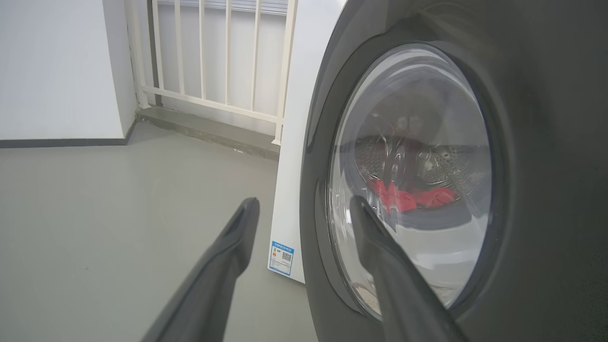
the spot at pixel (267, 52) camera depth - 131cm
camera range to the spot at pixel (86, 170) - 112cm
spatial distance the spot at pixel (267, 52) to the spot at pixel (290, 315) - 132cm
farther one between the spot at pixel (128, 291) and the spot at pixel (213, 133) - the spot at pixel (213, 133)
